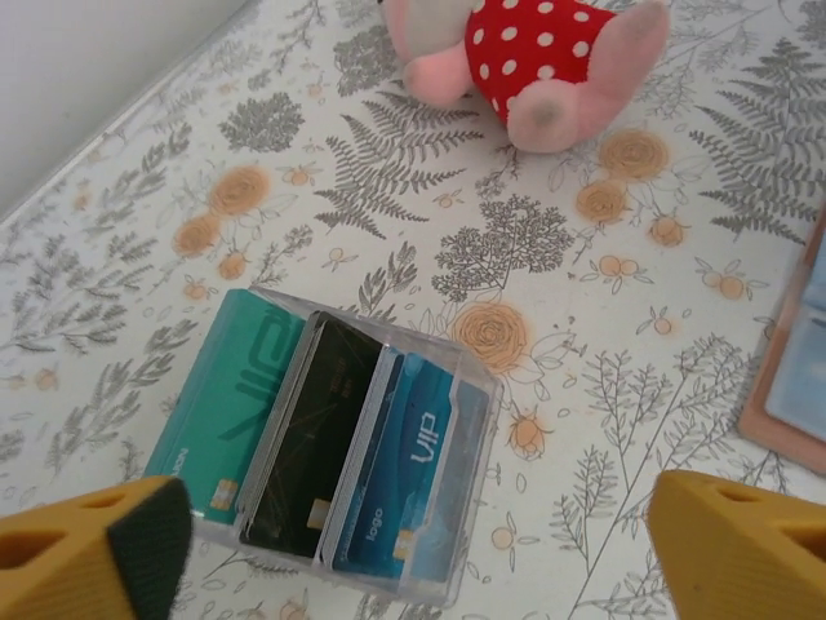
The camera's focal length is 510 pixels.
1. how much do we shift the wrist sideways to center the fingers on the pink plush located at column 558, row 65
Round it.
3 in right
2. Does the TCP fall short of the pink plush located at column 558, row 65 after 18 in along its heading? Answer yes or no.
no
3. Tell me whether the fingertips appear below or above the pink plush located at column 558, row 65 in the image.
below
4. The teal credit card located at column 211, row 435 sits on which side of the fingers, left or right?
left
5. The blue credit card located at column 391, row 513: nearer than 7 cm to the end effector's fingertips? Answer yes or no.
no
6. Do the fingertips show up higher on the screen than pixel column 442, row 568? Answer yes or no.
yes
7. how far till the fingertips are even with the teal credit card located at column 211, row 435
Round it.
4 in
